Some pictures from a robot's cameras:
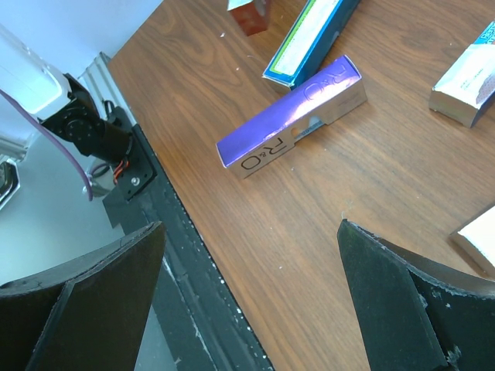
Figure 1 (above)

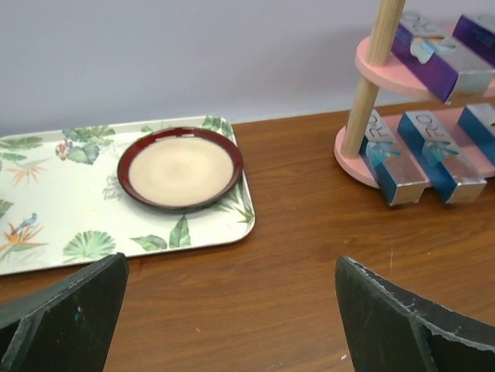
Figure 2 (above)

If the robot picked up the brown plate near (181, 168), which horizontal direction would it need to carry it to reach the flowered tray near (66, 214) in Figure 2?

left

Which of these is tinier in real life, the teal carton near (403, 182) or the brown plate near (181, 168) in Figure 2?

the teal carton

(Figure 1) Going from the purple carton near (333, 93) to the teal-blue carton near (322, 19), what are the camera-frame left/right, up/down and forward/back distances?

0.2 cm to the left, 10.7 cm up, 4.4 cm forward

